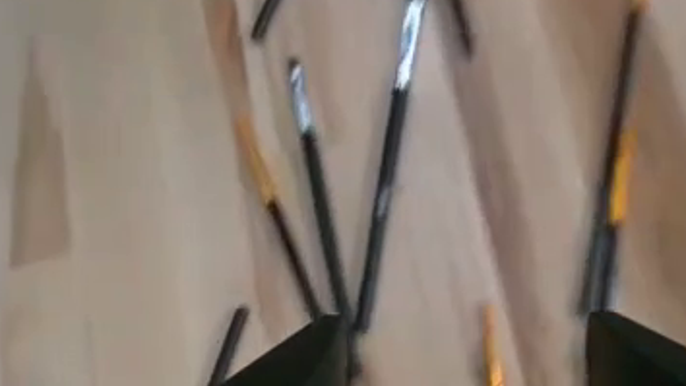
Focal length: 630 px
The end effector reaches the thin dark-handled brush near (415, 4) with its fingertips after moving 1.2 cm to the left, 5.0 cm up and 19.8 cm forward.
